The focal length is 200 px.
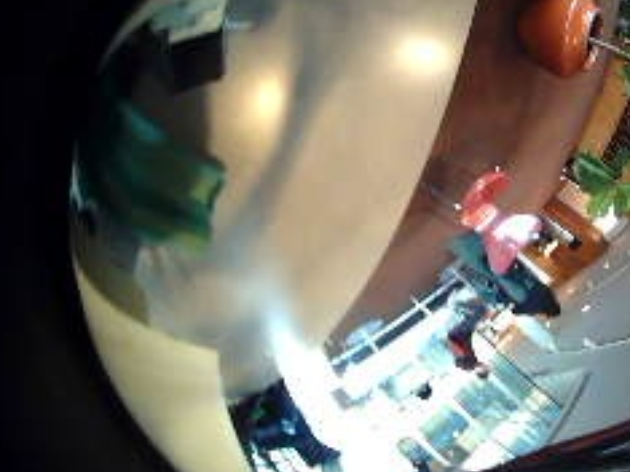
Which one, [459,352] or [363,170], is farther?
[459,352]

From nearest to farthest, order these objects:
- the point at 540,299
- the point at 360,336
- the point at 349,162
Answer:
the point at 349,162 < the point at 540,299 < the point at 360,336

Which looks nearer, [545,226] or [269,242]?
[269,242]

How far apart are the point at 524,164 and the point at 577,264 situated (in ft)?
19.81

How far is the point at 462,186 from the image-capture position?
1.36 m

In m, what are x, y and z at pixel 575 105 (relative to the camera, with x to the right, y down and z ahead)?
(3.624, -2.086, 0.797)

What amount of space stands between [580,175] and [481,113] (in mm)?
916

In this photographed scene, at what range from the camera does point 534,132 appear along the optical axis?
1090 mm

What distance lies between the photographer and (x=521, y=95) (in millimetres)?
761

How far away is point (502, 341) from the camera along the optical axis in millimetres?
4295

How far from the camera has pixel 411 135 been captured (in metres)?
0.10

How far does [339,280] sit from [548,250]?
26.939 ft

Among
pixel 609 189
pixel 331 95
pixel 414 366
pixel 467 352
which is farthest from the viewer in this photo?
pixel 414 366

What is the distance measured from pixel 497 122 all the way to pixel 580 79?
2371 millimetres

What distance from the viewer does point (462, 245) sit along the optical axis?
189.4cm

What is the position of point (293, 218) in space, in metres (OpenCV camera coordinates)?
(-0.012, -0.009, 0.123)

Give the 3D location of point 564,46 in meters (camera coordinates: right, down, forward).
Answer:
(1.038, -0.992, 0.154)

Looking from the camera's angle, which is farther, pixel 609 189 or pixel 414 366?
pixel 414 366

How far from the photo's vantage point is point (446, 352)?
3.19 meters

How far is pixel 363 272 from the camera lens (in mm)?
186

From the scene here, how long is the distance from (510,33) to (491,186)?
1.08 meters

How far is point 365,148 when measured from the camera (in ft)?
0.34

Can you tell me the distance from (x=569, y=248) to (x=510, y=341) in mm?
3994
